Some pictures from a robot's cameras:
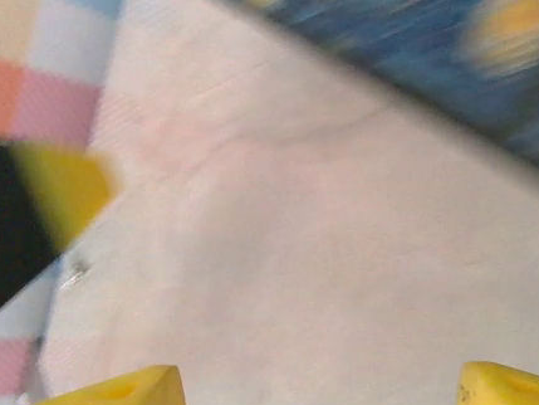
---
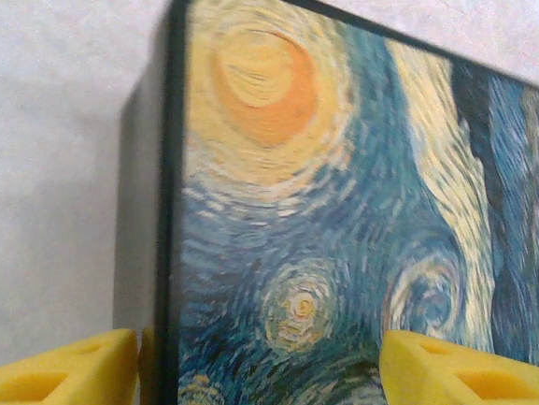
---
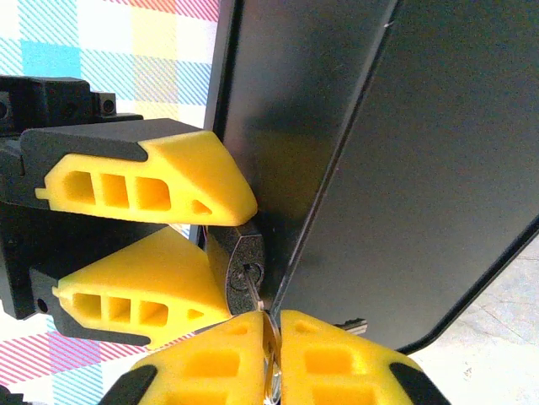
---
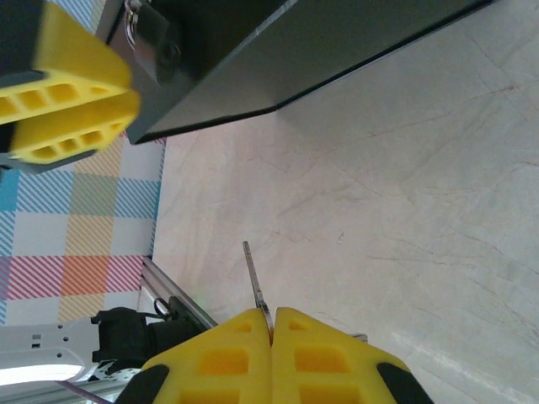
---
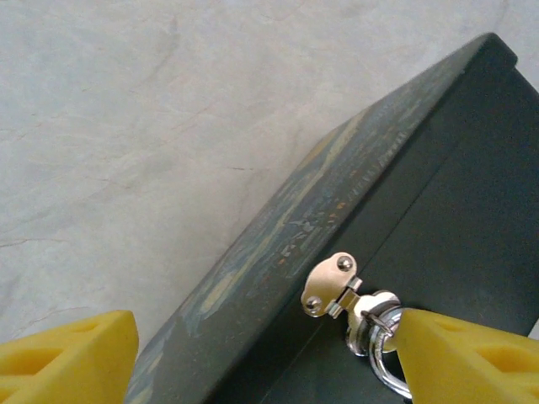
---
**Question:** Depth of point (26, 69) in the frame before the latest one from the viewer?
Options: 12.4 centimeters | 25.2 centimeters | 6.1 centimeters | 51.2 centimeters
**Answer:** 12.4 centimeters

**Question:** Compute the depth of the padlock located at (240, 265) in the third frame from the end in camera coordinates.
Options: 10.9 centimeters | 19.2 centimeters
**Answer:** 10.9 centimeters

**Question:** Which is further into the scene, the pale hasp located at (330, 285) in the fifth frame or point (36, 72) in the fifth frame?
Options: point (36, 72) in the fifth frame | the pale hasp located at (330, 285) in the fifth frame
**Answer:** point (36, 72) in the fifth frame

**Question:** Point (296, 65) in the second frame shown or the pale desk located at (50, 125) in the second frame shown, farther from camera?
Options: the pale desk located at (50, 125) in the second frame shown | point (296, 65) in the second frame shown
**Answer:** the pale desk located at (50, 125) in the second frame shown

